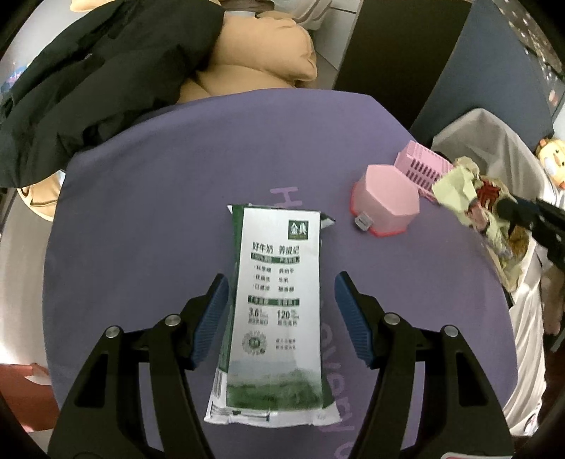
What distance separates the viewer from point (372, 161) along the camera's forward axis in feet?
0.78

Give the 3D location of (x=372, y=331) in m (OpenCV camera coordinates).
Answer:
(0.035, 0.040, 0.070)

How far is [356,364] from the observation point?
5.03 inches

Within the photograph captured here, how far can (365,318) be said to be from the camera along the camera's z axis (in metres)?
0.08

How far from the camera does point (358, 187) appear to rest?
18.6 centimetres

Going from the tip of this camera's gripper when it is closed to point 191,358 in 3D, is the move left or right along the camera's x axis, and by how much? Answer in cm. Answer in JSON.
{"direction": "left", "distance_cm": 3.1}

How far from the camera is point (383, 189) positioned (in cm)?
17.1

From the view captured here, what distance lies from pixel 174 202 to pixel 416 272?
0.765 feet

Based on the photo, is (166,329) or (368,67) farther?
(368,67)

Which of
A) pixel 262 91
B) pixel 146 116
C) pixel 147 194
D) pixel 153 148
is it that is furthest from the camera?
pixel 262 91

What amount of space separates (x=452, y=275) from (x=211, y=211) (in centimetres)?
25.1

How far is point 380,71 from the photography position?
17.21 inches

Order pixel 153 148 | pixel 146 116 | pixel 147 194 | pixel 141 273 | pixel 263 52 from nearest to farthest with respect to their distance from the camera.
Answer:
pixel 141 273, pixel 147 194, pixel 153 148, pixel 146 116, pixel 263 52

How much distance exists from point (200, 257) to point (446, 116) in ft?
1.81

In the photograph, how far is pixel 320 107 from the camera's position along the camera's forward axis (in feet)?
0.94

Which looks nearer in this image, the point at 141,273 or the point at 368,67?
the point at 141,273

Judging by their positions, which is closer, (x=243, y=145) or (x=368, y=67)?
(x=243, y=145)

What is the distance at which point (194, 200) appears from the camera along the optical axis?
0.18 meters

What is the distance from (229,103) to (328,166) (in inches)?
6.60

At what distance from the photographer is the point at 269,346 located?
0.348 ft

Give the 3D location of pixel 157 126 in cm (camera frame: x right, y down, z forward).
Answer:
(-16.0, -13.0, 22.9)

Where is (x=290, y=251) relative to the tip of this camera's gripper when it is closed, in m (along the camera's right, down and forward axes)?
(0.007, -0.019, 0.007)

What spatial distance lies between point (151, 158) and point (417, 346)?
27.4cm

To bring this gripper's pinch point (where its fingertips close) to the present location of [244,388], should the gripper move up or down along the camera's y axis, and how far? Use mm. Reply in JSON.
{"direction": "down", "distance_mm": 53}

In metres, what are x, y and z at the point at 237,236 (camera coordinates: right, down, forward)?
(-0.028, 0.007, 0.140)

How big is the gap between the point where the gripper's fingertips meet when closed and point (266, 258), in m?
0.02

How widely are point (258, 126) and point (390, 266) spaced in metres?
0.21
